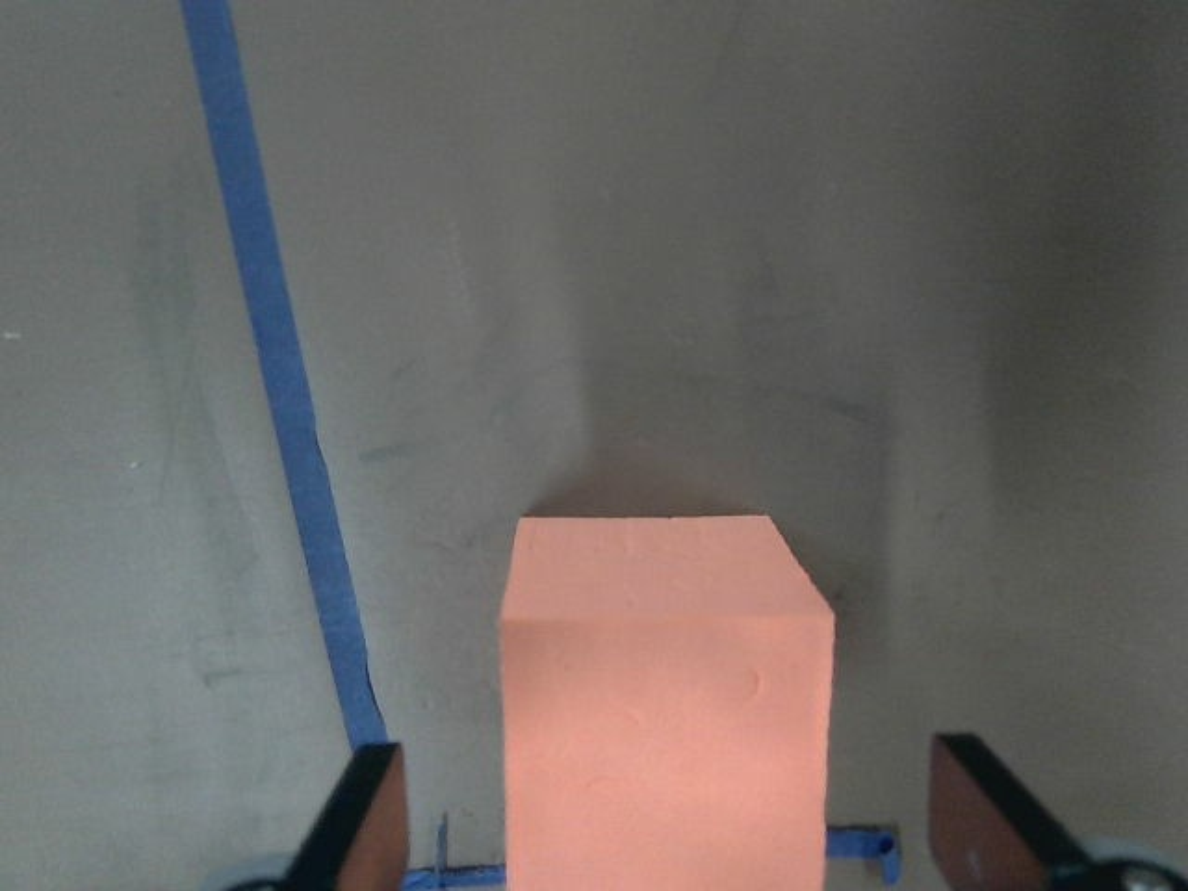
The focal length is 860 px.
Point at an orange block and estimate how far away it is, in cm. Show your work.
Location: (671, 641)
Endpoints: (503, 703), (828, 703)
Span in pixels = 828 − 503 = 325 px
Actual span ≈ 5.9 cm
Depth = focal length × actual span / span in pixels = 860 × 5.9 / 325 = 15.6 cm
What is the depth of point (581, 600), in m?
0.162
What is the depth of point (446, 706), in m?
0.220
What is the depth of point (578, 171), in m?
0.190
